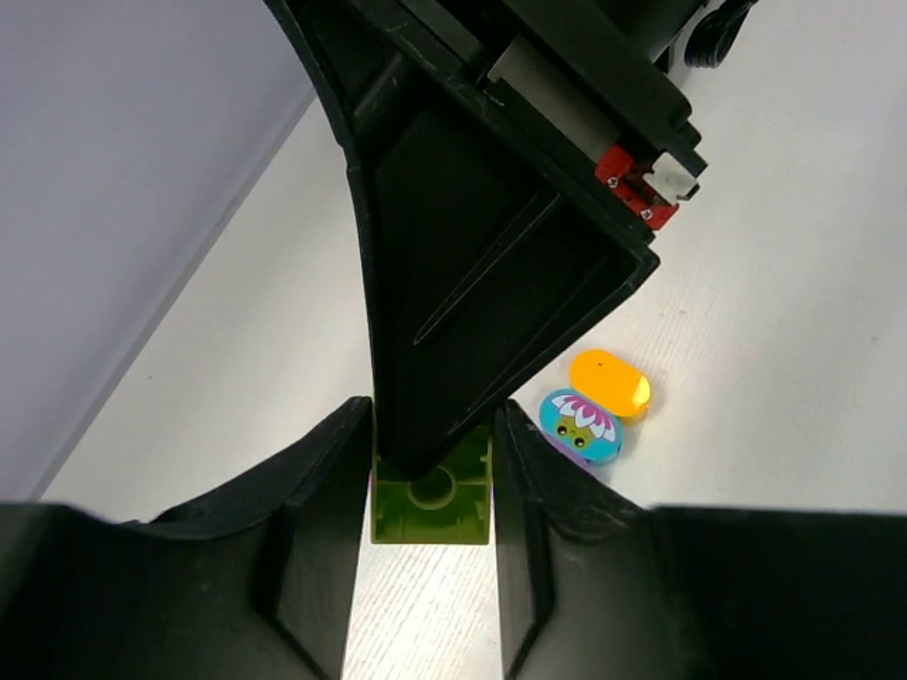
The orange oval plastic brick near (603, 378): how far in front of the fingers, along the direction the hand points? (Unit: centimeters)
Around 16 cm
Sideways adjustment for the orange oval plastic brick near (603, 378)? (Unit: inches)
5 in right
